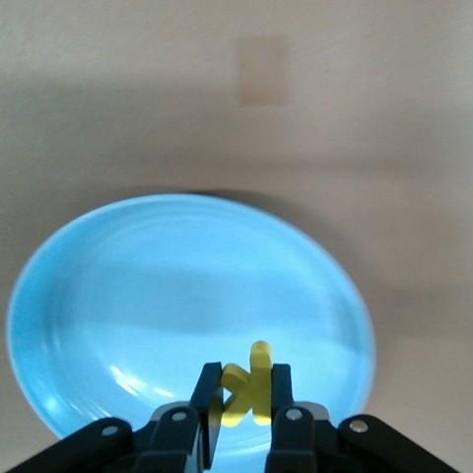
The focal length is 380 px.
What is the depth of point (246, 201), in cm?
20.1
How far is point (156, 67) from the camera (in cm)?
17.8
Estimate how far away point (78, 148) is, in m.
0.19
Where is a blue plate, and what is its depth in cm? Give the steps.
Location: (157, 286)
Endpoints: (8, 321), (361, 301)
Apparent span = sqrt((361 - 8)^2 + (321 - 301)^2) = 354 px
Actual span: about 18.4 cm
Distance from the camera = focal length * actual span / apparent span = 380 * 18.4 / 354 = 19.8 cm
